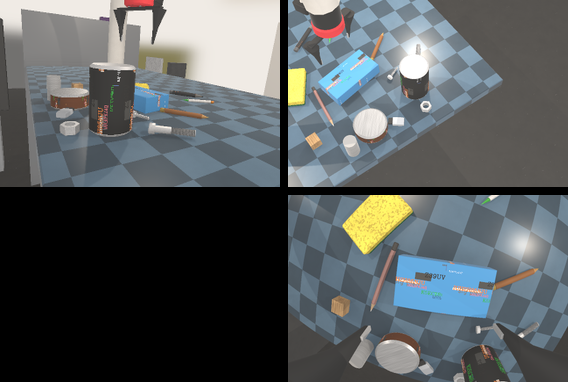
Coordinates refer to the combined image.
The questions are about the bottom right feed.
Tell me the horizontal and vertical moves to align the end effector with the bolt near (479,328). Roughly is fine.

Move 9 centimetres to the right and 8 centimetres down to align with the bolt near (479,328).

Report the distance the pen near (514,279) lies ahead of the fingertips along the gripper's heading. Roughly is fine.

Still 14 centimetres.

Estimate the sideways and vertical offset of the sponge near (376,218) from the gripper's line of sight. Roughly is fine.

8 centimetres to the left and 10 centimetres up to line up with the sponge near (376,218).

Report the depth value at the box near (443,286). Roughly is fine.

22 centimetres from the camera.

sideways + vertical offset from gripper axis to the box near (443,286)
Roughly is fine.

Move 2 centimetres to the right and 0 centimetres up to align with the box near (443,286).

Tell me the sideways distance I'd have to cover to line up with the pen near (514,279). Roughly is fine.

My estimate is 14 centimetres to the right.

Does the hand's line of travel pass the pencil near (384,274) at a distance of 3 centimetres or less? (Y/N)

N

